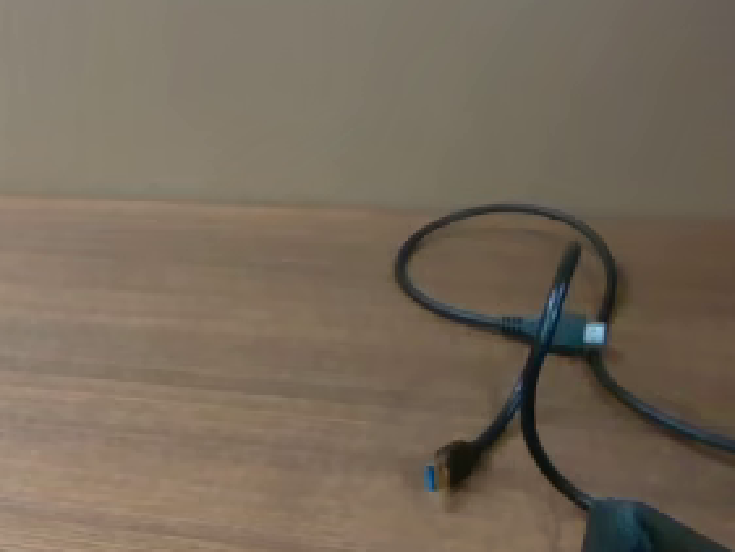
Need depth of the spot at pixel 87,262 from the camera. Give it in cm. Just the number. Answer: 54
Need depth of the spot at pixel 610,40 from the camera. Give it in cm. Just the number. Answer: 58
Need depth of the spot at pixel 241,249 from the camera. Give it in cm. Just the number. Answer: 57
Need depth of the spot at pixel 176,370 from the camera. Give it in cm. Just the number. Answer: 44
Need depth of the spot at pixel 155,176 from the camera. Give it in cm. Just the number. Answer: 63
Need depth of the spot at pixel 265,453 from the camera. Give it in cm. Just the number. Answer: 39
